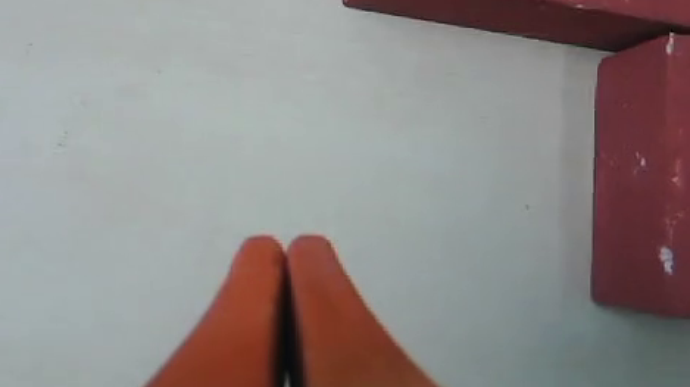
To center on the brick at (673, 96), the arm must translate right.
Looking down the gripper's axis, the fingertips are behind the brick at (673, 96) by 18.4 centimetres.
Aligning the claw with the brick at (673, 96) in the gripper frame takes 16.2 centimetres right and 3.3 centimetres down.
